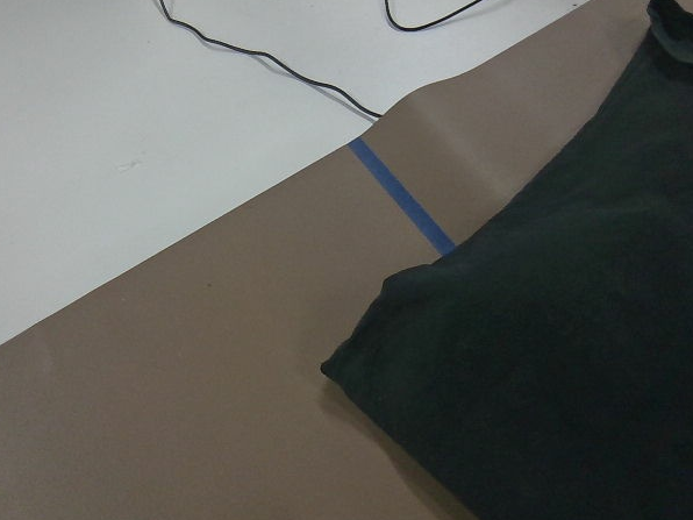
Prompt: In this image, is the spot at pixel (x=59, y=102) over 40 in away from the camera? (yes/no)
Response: no

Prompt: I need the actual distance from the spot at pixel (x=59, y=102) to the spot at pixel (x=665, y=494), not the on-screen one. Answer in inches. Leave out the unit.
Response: 25.1

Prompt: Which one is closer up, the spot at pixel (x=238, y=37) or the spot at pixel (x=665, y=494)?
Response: spot at pixel (x=665, y=494)

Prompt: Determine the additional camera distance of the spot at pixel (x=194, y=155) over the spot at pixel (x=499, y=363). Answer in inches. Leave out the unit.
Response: 10.4

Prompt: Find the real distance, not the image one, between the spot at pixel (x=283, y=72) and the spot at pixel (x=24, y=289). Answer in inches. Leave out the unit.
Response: 12.7

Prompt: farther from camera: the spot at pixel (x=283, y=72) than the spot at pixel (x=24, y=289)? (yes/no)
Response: yes

